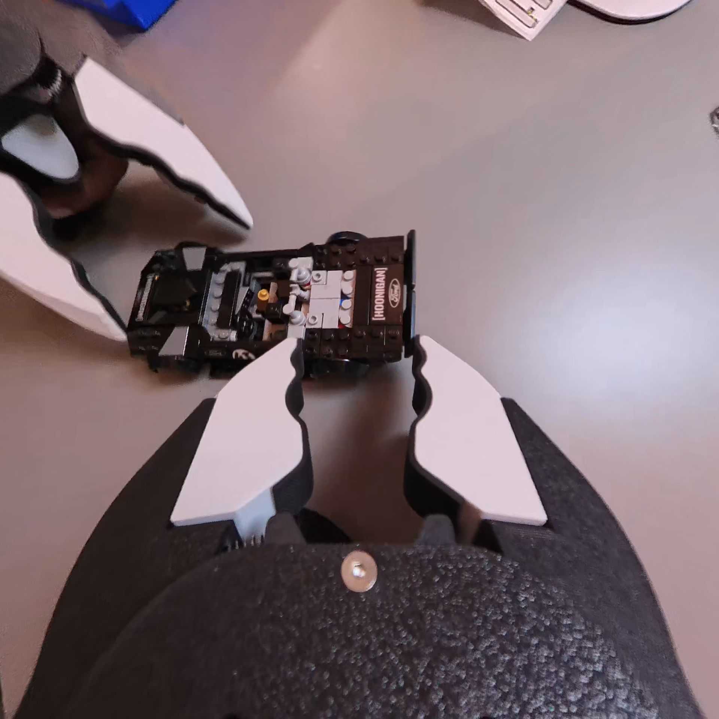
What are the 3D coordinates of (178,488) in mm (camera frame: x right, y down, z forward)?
(-40, 28, 66)

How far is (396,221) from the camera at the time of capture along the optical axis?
18.7 cm

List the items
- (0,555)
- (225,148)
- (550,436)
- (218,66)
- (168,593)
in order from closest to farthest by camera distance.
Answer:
(168,593) < (550,436) < (0,555) < (225,148) < (218,66)

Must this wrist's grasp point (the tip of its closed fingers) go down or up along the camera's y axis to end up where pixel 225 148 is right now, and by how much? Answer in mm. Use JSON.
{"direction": "up", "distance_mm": 152}

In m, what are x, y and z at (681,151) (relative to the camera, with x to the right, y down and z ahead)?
(0.177, -0.115, 0.166)

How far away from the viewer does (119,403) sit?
18.8 cm

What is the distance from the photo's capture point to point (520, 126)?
7.41 inches

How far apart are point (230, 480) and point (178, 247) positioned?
0.167 meters

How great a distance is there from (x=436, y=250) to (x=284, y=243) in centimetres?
9.7

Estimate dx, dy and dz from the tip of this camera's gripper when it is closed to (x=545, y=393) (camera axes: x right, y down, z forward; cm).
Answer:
(9.1, 2.5, 0.3)

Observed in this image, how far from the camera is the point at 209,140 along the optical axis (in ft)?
0.768

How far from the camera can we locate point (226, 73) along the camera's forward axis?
0.823 feet

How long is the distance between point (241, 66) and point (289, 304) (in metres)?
0.242

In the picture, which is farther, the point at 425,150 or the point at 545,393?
the point at 425,150

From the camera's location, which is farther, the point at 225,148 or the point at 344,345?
the point at 225,148

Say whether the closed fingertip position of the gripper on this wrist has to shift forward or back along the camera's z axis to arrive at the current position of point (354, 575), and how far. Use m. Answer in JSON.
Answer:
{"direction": "back", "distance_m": 0.092}

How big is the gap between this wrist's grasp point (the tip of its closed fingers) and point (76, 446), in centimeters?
18.9

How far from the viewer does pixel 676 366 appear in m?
0.140

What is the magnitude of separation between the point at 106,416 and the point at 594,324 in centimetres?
28.3

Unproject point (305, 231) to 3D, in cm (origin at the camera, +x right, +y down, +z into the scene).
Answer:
(-3.5, -8.3, 19.7)

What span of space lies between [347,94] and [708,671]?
0.358m

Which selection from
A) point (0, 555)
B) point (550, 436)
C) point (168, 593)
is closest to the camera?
point (168, 593)

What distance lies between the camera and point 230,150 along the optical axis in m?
0.228

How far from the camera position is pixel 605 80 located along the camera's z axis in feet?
0.608

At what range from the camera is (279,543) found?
2.22 inches

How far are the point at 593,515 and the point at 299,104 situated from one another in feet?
0.963

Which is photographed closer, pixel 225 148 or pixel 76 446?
pixel 76 446
